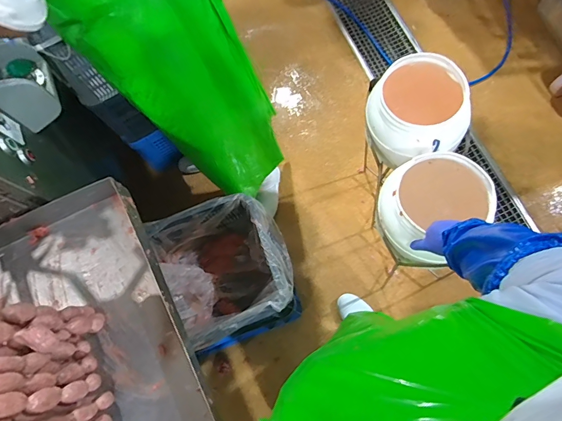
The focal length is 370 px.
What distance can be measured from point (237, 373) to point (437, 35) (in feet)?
5.716

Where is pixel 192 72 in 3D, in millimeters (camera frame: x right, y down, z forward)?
(-214, -338, 928)

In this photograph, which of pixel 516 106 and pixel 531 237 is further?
pixel 516 106

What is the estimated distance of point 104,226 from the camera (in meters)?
0.920

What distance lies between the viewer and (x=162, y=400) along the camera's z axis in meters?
0.782

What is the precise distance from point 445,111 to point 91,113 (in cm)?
116.5

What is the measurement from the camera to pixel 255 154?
1.297 metres

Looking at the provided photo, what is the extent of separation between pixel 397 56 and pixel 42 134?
144.5cm

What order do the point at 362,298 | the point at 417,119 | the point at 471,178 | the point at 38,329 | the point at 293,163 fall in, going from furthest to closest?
the point at 293,163, the point at 362,298, the point at 417,119, the point at 471,178, the point at 38,329

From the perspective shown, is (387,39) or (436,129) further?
(387,39)

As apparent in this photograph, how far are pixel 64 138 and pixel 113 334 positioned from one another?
597 mm

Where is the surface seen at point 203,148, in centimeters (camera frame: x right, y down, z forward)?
(-21.7, -17.6, 107.6)

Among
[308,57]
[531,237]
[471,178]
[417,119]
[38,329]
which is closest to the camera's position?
[531,237]

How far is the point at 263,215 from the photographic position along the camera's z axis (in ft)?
3.601

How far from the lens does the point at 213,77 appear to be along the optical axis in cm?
96.8

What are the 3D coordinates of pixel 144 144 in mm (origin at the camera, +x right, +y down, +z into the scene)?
(-535, -263, 1519)

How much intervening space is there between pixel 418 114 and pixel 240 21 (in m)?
1.384

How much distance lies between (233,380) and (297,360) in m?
0.243

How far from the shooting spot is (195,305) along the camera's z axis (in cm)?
121.2

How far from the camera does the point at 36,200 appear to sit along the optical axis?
0.869 meters

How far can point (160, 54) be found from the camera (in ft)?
2.826

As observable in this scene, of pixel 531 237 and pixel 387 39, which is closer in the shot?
pixel 531 237

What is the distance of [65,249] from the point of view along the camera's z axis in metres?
0.913
